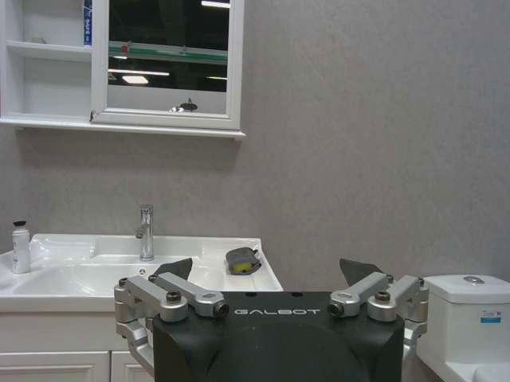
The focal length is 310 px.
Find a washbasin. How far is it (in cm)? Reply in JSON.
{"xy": [96, 274], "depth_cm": 99.4}
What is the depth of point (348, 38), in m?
1.165
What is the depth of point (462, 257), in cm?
129.6
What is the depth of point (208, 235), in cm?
116.1
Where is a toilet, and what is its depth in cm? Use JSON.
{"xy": [463, 321], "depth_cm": 111.5}
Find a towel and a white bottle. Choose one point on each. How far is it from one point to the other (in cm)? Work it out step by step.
Towel: at (243, 259), depth ≈ 97.6 cm
White bottle: at (20, 247), depth ≈ 86.6 cm
Gap in the image plane ≈ 62.7 cm
Depth gap = 97.6 - 86.6 = 11.0 cm
Total distance = sqrt(gap in the image plane^2 + depth gap^2) = sqrt(62.7^2 + 11.0^2) = 63.7 cm
